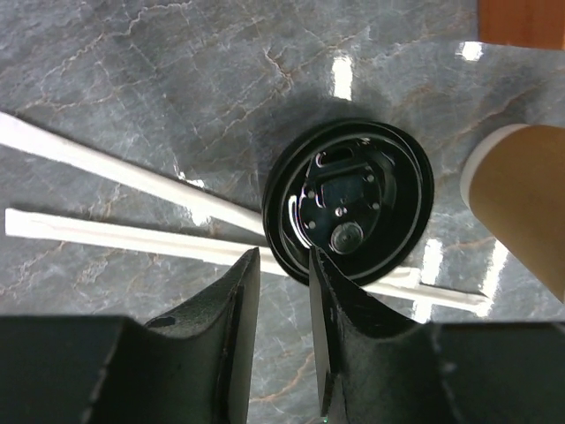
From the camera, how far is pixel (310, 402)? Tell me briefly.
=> 30.0 cm, roughly.
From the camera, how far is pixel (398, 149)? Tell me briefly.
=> 16.7 cm, roughly.
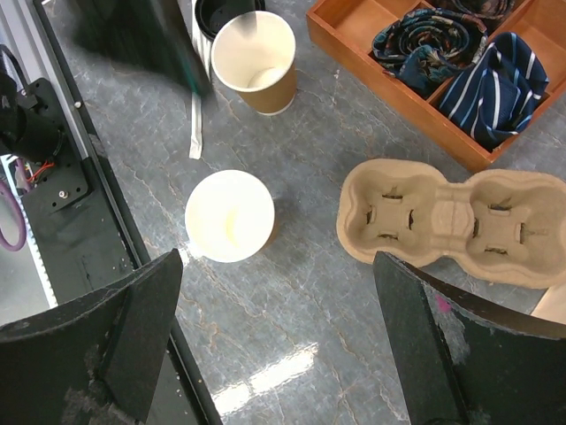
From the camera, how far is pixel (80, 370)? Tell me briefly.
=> 7.5 cm, roughly.
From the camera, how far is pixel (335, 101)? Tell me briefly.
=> 42.4 cm, roughly.
